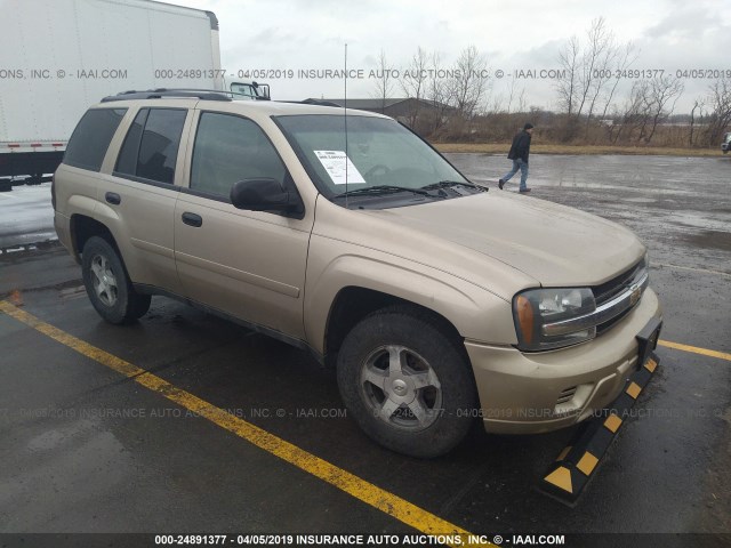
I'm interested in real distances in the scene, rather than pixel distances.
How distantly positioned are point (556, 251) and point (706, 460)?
54.3 inches

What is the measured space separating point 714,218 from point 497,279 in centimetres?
976

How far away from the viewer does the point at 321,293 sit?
2928 mm

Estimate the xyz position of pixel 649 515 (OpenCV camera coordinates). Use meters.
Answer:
(1.28, 1.09, 2.44)

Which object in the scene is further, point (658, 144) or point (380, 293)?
point (658, 144)

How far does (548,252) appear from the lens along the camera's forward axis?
8.84ft

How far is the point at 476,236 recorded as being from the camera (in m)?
2.76

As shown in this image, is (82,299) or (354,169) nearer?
(354,169)

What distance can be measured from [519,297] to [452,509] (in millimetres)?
1026

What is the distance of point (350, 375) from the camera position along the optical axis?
2.92m

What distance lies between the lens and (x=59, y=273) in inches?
247

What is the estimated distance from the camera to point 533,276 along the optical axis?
8.01 feet

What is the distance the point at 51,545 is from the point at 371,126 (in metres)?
3.10

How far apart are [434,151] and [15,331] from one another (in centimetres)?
381

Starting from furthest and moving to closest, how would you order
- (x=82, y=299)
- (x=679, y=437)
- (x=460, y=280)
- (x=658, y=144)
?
(x=658, y=144) > (x=82, y=299) > (x=679, y=437) > (x=460, y=280)

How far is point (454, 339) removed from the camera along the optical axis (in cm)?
258

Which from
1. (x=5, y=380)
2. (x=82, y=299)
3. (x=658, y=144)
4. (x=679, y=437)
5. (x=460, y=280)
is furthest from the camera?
(x=658, y=144)

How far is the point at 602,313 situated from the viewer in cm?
257

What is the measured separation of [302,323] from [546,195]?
35.9 feet

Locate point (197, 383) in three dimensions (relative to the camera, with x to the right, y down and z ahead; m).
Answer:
(-1.14, 0.74, 3.65)

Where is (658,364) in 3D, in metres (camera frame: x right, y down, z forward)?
(1.93, 0.60, 3.55)

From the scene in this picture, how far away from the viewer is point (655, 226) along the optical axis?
9.21m

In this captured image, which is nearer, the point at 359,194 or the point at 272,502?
the point at 272,502
